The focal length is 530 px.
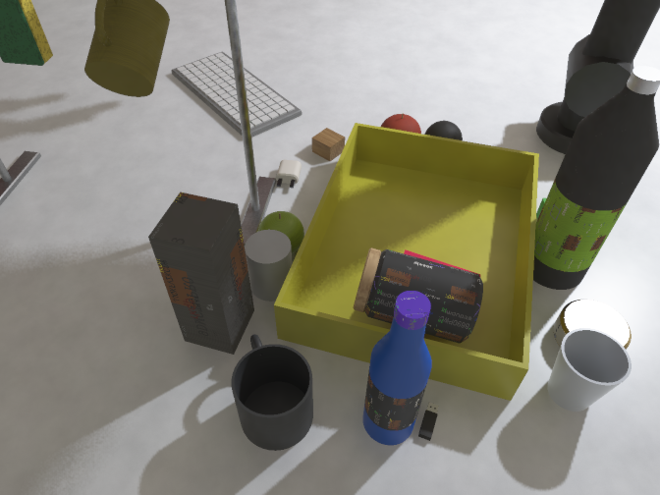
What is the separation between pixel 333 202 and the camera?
84.2 cm

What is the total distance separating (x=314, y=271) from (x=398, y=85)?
53.9cm

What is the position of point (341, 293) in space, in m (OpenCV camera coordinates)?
(0.016, 0.065, 0.755)

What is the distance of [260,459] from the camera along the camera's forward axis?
599 mm

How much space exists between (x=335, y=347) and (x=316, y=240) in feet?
0.57

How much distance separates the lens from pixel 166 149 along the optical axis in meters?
0.98

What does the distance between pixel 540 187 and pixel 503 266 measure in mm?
207

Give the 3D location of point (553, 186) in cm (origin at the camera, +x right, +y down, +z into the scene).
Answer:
(28.6, -7.9, 69.4)

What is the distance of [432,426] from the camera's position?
0.62m

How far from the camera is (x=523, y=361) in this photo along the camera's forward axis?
604 mm

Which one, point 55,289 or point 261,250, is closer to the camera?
point 261,250

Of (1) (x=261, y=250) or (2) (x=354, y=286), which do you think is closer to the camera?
(1) (x=261, y=250)

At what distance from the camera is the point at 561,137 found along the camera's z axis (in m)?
0.96

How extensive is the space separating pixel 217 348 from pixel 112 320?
15.9 centimetres

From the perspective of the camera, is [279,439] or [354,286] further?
[354,286]

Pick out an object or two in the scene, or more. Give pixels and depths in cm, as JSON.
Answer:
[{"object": "cup", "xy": [592, 363], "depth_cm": 64.6}, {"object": "plug", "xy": [428, 421], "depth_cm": 62.3}, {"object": "mug", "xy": [273, 392], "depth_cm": 64.9}, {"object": "charger", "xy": [288, 172], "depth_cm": 90.2}]

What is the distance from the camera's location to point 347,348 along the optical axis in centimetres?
67.3

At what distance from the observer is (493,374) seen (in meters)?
0.62
